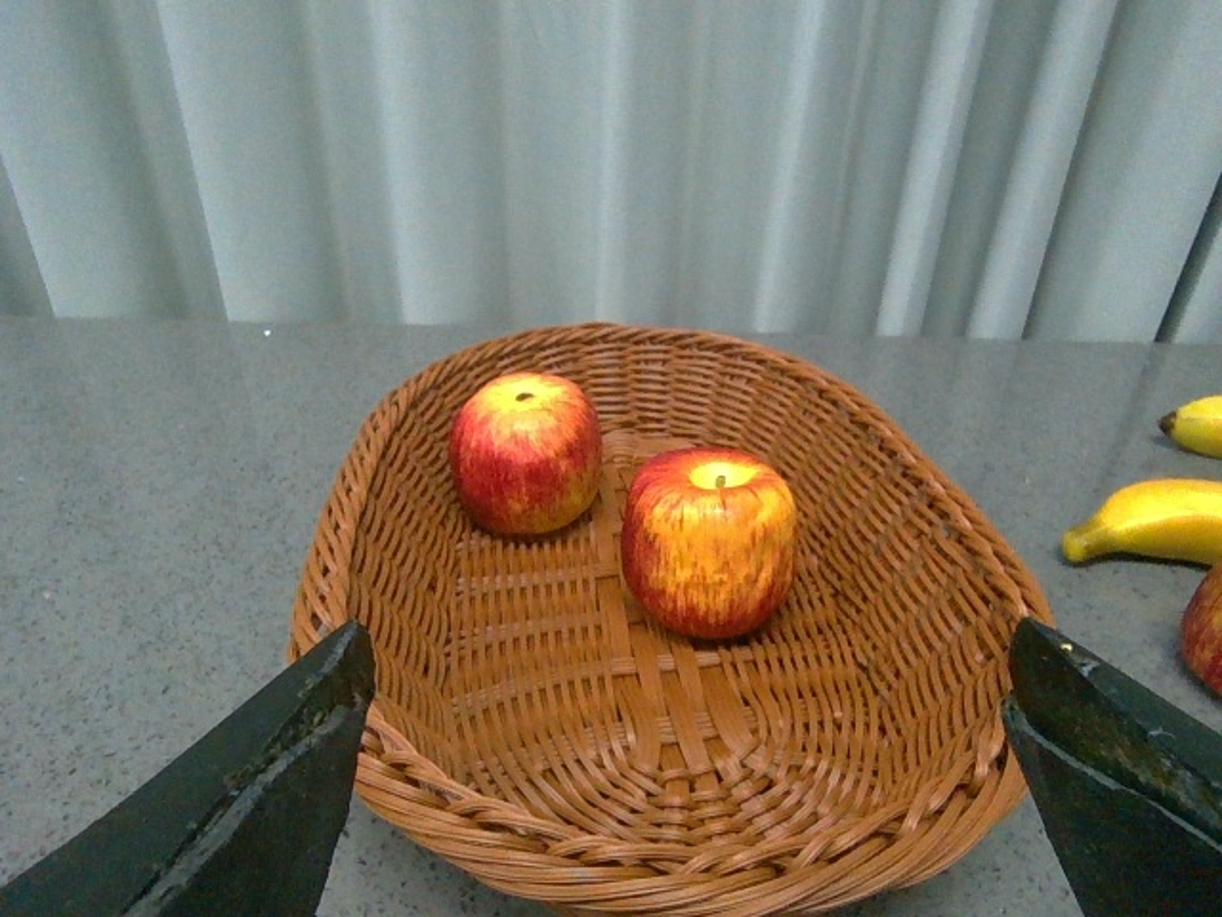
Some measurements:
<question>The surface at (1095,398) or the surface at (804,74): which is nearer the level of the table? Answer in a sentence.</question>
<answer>The surface at (1095,398) is lower.</answer>
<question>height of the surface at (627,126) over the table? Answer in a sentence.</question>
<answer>It's 6.2 inches up.</answer>
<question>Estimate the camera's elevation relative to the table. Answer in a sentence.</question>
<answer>The camera is at 8.6 inches.</answer>
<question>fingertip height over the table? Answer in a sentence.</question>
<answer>The tips are 5.9 inches up.</answer>
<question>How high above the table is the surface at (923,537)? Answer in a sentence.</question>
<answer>It's 2.1 inches up.</answer>
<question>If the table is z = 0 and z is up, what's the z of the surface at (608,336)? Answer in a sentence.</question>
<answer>It's 2.6 inches up.</answer>
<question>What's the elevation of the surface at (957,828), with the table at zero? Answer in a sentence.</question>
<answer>It's 2.6 inches up.</answer>
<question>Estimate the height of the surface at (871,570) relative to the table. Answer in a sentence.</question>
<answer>Its height is 1.2 inches.</answer>
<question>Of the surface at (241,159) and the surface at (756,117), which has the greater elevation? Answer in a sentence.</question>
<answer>It's the surface at (756,117).</answer>
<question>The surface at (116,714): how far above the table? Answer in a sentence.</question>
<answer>Its height is 0.0 inches.</answer>
